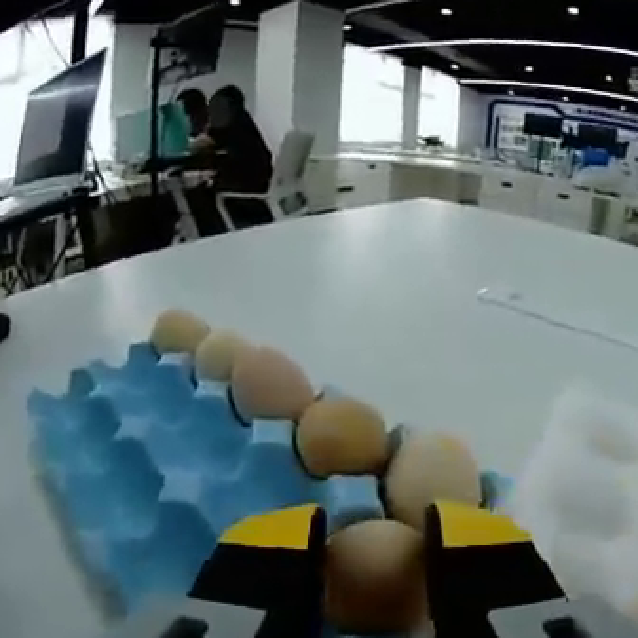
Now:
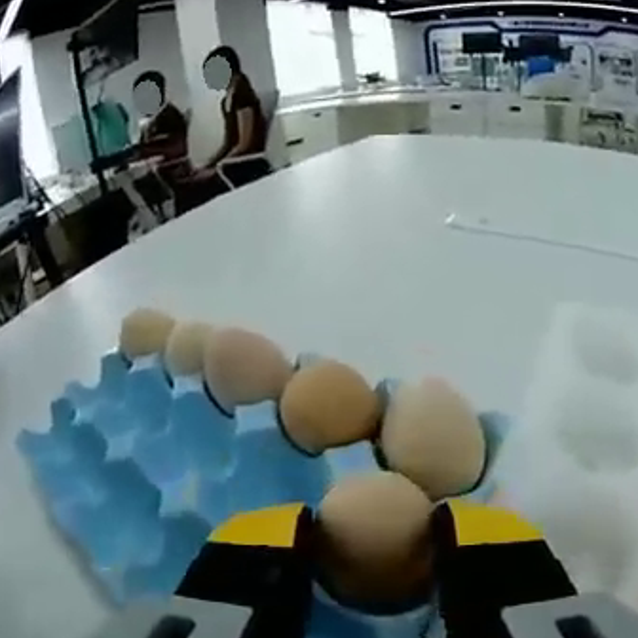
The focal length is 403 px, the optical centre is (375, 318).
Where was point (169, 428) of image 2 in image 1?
[185, 423]
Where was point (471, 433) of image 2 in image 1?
[471, 487]
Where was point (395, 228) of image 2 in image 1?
[430, 291]
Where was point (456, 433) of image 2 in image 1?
[457, 484]
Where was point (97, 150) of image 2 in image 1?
[157, 149]
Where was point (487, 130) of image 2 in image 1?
[533, 212]
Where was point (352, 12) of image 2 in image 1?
[424, 72]
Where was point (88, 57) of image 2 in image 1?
[168, 57]
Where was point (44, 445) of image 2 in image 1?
[54, 408]
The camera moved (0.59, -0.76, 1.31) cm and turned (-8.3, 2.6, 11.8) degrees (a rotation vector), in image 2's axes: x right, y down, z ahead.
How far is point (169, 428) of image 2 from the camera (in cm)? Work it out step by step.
In image 1: (185, 423)
Lens distortion: too large to triangulate
Estimated depth ≈ 17.2 cm
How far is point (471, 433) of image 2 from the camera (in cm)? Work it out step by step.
In image 1: (471, 487)
Lens distortion: too large to triangulate
Estimated depth ≈ 14.6 cm
